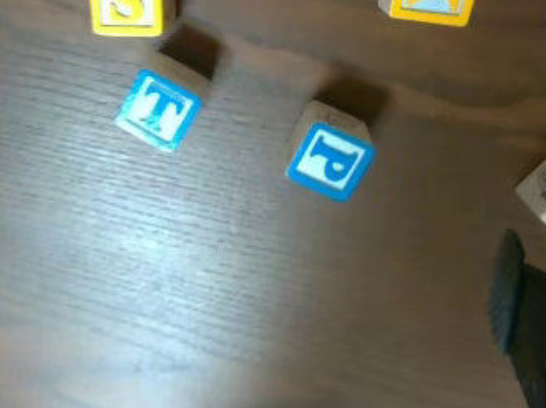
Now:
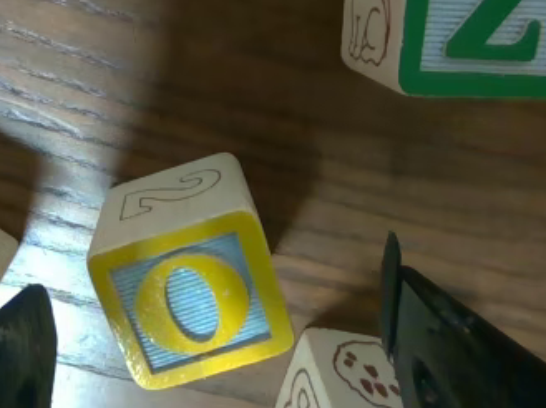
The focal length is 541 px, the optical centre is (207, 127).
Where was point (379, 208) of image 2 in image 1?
out of view
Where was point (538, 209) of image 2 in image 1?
out of view
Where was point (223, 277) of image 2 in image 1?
out of view
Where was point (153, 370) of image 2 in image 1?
out of view
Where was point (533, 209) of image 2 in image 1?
out of view
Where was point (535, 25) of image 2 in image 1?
out of view
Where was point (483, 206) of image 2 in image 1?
out of view
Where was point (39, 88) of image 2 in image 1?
out of view
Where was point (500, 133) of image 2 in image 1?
out of view
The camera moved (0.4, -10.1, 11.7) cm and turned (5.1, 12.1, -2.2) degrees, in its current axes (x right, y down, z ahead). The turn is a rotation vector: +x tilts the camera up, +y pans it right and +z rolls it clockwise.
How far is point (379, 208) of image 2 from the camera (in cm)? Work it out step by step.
In image 1: out of view, so can't triangulate
Estimated depth ~ 12.5 cm
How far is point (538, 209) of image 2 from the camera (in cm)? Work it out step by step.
In image 1: out of view, so can't triangulate
Estimated depth ~ 12.8 cm
